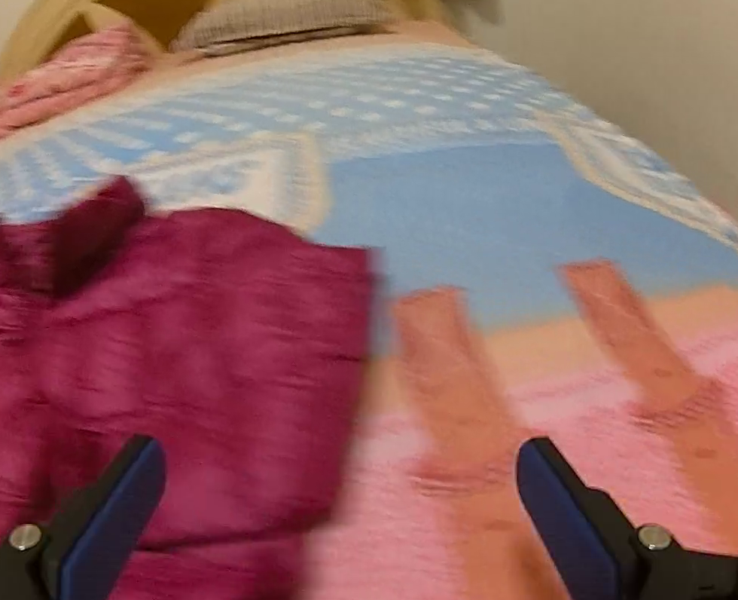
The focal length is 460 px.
Not the pixel distance, the real one: how far is the spot at (624, 402) from the grey pillow at pixel (291, 10), in cm? Round it. Tell me briefly. Answer: Approximately 129 centimeters.
Say the depth of the grey pillow at pixel (291, 10). (Unit: cm) Round it. Tell me briefly. Answer: Estimated at 110 centimeters.
Give the depth of the spot at (260, 313) relative to the camera. (Unit: cm) Round it. Tell me briefly. Answer: It's about 24 centimeters away.
Which one is more in the foreground, the spot at (477, 35) or the spot at (624, 402)? Tell me briefly. Answer: Looks like the spot at (624, 402).
What distance is the spot at (248, 40) from the camera at, in cm? Round it. Tell me briefly. Answer: The camera is 112 centimeters from the spot at (248, 40).
depth of the spot at (407, 424)
(Unit: cm) Round it. Tell me briefly. Answer: The depth is 21 centimeters.
Quick one: the spot at (227, 381) nearer the lens than the spot at (50, 313)? Answer: yes
